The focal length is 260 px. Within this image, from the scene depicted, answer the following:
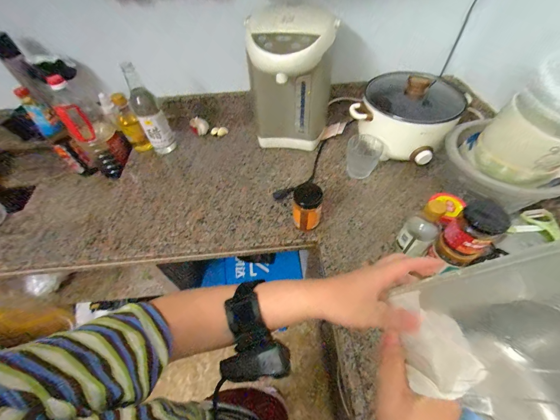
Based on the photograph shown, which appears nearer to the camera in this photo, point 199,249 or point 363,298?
point 363,298

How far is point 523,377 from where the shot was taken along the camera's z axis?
1.801 feet

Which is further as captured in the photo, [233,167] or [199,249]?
[233,167]

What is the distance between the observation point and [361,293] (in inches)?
10.20

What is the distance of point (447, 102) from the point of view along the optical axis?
74.6 cm

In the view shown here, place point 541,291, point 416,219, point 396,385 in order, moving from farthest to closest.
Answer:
point 541,291
point 416,219
point 396,385

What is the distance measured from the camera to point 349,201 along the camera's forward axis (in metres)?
0.62

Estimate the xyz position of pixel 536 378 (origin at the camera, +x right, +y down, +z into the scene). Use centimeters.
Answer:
(53.4, 35.1, 53.5)

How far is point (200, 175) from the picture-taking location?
2.230ft

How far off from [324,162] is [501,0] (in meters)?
0.59

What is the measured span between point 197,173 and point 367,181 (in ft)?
1.45

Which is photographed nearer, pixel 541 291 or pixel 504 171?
pixel 504 171

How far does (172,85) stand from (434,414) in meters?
1.07

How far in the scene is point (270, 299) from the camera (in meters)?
0.27

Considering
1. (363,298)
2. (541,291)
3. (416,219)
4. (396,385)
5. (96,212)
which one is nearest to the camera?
(396,385)

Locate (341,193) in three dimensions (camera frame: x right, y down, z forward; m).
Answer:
(0.152, -0.041, 0.634)

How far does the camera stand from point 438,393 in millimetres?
191

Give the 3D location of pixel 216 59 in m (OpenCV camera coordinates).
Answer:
(-0.251, -0.601, 1.026)

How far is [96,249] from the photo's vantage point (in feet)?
1.86

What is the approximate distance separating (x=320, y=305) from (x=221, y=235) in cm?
35.9

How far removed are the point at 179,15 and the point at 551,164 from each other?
95.5 centimetres

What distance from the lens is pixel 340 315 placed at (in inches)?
10.16

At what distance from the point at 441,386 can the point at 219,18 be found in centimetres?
111.3
